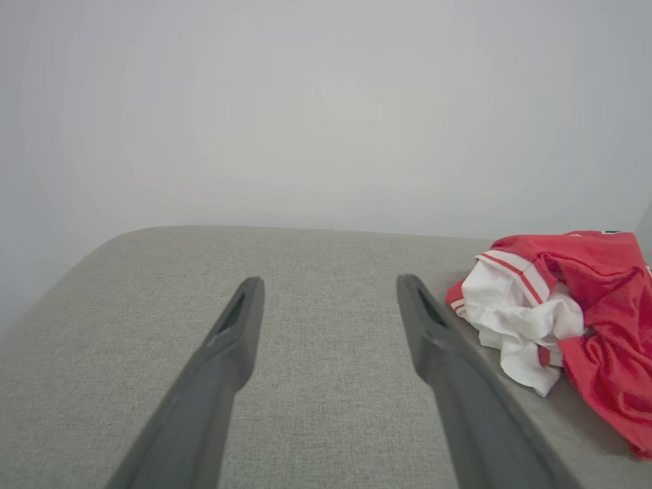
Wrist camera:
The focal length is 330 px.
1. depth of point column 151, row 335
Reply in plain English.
The depth is 300mm.
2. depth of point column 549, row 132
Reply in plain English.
The depth is 606mm.
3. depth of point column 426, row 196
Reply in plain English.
The depth is 654mm.
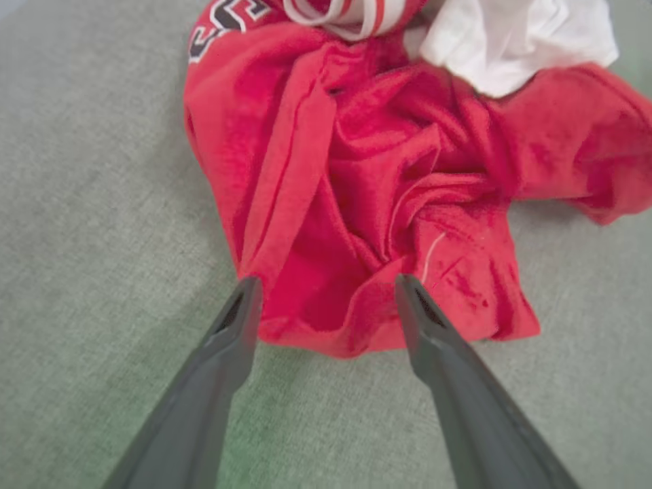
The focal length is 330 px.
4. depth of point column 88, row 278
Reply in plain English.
The depth is 144mm.
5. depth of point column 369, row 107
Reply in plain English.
The depth is 159mm.
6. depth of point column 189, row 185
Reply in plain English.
The depth is 160mm.
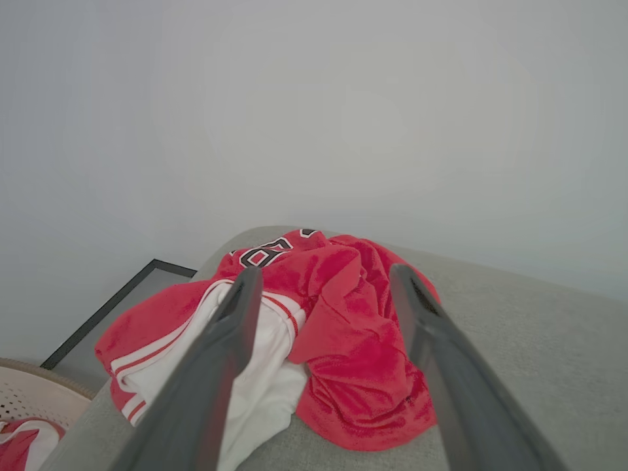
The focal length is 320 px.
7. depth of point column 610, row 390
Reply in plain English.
The depth is 265mm.
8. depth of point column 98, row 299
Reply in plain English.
The depth is 727mm.
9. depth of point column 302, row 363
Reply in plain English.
The depth is 258mm.
